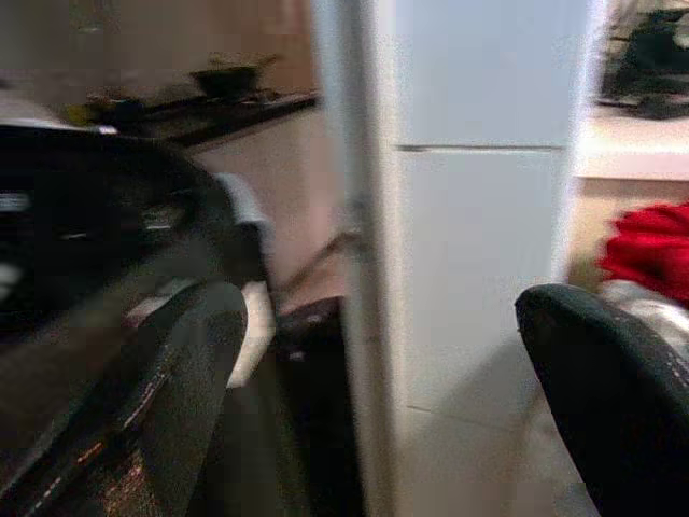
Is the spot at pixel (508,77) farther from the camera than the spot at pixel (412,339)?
no
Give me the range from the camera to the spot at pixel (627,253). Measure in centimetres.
32.8
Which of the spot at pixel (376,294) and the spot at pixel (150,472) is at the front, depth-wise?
spot at pixel (150,472)
